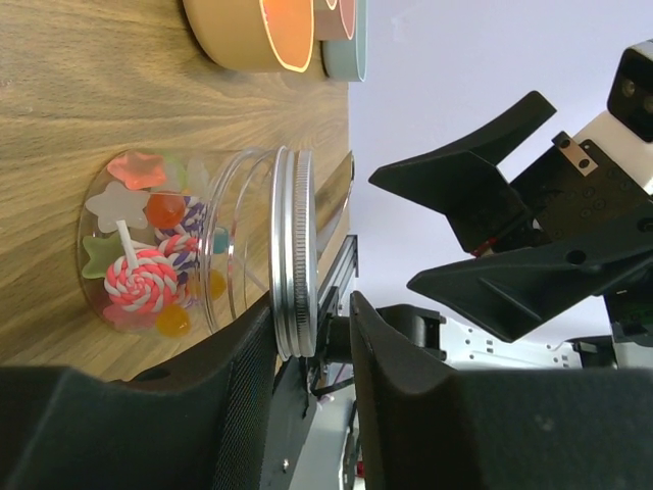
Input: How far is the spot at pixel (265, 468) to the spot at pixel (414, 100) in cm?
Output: 61.4 cm
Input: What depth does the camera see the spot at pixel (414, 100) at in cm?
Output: 70.4 cm
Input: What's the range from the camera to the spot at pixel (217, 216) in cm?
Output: 13.9 cm
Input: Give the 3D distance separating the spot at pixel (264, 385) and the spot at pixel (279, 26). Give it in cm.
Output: 24.4 cm
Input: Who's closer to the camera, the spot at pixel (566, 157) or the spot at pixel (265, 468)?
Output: The spot at pixel (566, 157)
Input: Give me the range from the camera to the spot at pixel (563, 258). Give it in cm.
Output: 19.5 cm
